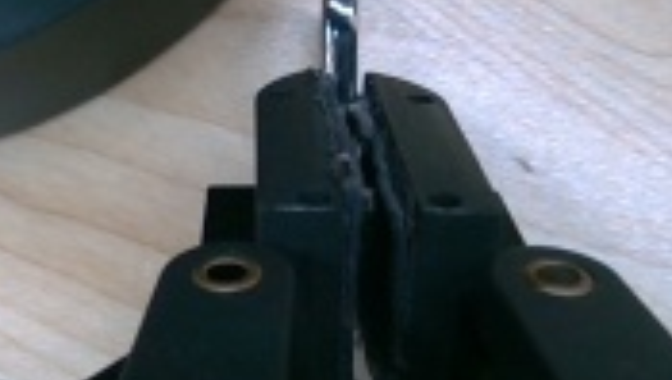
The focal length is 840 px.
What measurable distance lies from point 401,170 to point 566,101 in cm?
5.4

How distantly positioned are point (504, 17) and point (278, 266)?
0.242 feet

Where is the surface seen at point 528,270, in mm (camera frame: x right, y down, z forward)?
(17, 7, 75)

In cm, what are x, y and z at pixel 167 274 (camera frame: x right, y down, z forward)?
(-1.5, 0.7, 7.2)

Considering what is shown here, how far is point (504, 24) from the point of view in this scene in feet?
0.427

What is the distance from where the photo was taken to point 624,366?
2.51 inches

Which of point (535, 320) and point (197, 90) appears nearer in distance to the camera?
point (535, 320)

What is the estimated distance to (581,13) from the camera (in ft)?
0.431

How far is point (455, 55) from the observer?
129mm

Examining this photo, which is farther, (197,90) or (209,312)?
(197,90)

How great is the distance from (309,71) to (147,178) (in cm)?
3.4

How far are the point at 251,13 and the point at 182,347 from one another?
7.5 cm

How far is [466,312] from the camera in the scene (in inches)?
3.14

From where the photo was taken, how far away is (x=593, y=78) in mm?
130

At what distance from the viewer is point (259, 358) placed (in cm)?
6.3

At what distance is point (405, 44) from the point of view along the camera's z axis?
0.128 metres

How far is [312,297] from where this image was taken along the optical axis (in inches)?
3.17

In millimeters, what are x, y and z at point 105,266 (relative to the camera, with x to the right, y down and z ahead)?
(-33, 11, 119)

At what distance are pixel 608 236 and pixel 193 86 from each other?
0.212 ft

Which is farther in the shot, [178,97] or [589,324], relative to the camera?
[178,97]
